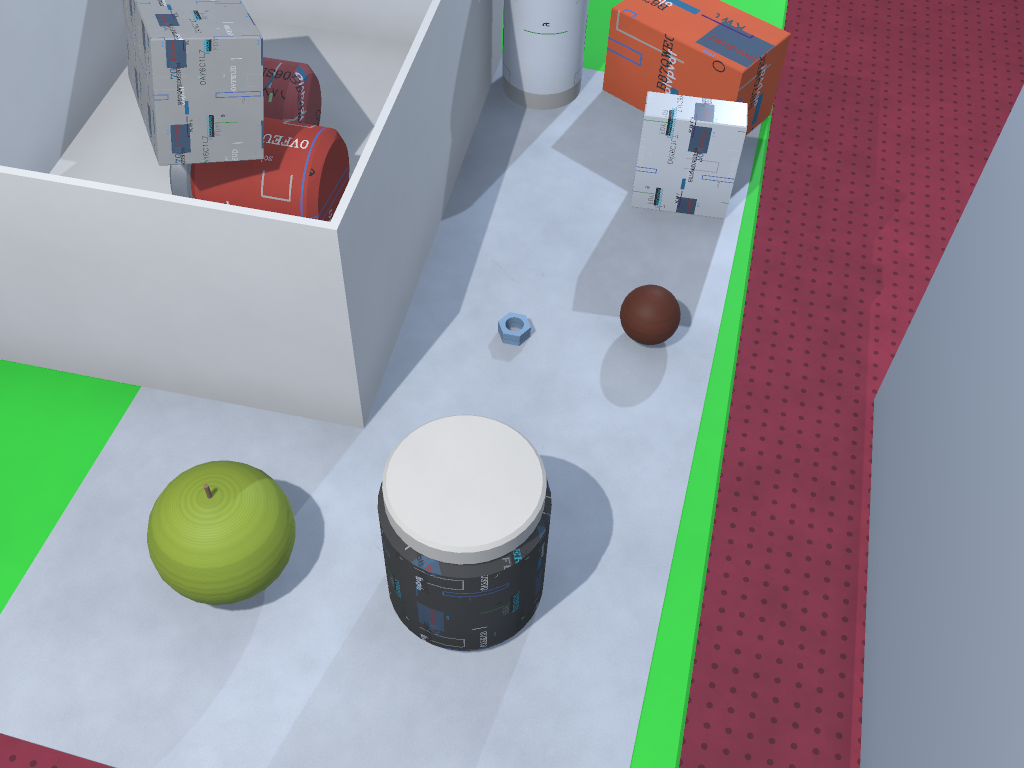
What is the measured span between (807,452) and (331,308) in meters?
1.003

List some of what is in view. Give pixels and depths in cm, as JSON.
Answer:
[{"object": "jar", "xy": [465, 531], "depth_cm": 51.0}, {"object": "ball", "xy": [650, 314], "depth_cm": 69.6}]

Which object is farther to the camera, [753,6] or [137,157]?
[753,6]

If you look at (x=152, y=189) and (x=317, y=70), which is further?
(x=317, y=70)

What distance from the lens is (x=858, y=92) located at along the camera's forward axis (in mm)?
1945

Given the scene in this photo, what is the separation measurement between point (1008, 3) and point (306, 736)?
2126mm

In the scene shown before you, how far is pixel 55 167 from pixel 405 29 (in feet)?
0.997

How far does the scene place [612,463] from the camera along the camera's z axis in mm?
666

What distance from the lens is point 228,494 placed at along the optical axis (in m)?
0.562

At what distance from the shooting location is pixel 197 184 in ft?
2.382

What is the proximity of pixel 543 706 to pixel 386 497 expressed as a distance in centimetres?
14.6

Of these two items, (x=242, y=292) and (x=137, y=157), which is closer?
(x=242, y=292)

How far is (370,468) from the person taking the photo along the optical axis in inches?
25.95

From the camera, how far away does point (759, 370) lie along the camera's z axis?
1.540m

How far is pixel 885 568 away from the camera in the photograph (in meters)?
1.261

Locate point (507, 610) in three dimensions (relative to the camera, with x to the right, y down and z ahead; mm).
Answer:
(-2, 116, 558)

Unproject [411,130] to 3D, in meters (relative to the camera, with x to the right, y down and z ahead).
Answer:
(-0.061, -0.154, 0.658)

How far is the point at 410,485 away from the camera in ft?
1.722
